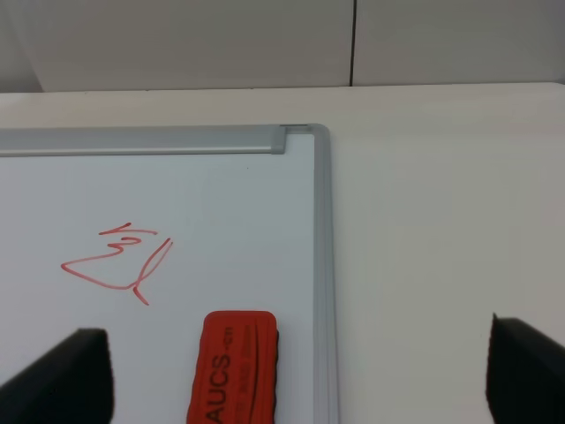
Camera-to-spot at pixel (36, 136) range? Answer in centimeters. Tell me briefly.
About 62.8 centimeters from the camera.
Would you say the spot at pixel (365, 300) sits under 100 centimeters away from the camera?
Yep
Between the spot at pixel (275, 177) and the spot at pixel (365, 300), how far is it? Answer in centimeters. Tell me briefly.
It's about 17.3 centimeters.
